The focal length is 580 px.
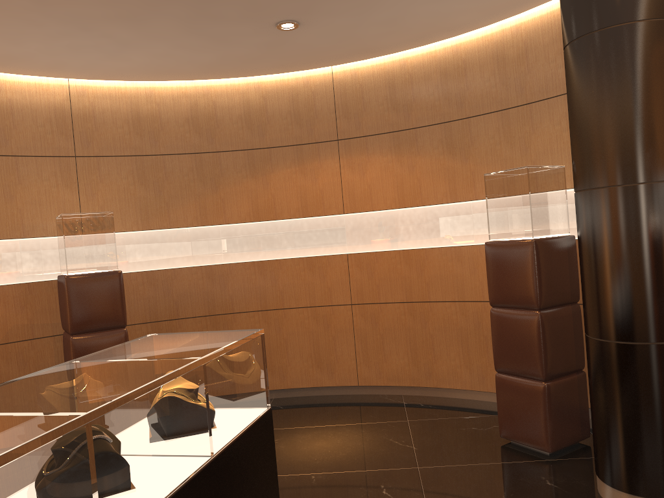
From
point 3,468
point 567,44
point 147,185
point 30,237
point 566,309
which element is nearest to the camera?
point 3,468

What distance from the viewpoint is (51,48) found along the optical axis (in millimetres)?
4584

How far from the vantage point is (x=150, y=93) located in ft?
18.9

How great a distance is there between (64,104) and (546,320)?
4657 millimetres

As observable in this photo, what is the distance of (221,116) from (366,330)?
2.63 m

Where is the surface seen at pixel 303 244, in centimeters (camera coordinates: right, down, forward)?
(-29, -4, 590)

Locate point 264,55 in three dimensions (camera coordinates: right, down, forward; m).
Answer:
(-0.61, -1.74, 5.18)

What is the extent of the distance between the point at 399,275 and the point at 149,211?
2570 millimetres

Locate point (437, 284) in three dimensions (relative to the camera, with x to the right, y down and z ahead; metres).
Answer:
(1.00, 0.34, 5.46)

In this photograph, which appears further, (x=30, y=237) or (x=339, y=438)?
(x=30, y=237)

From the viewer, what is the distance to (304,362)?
593 cm

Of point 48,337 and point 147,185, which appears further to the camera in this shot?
point 147,185

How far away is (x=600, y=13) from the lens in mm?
3043

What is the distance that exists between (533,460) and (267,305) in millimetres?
3004

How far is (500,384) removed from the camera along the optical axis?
4.23m

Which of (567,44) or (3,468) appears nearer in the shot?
(3,468)

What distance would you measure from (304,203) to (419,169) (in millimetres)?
1220

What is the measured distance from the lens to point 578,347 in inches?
160

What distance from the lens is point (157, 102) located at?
227 inches

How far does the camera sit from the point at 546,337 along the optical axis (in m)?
3.91

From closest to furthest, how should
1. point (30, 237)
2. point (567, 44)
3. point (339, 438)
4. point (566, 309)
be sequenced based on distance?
point (567, 44) < point (566, 309) < point (339, 438) < point (30, 237)

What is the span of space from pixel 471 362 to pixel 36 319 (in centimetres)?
401

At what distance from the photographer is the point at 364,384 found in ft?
19.1
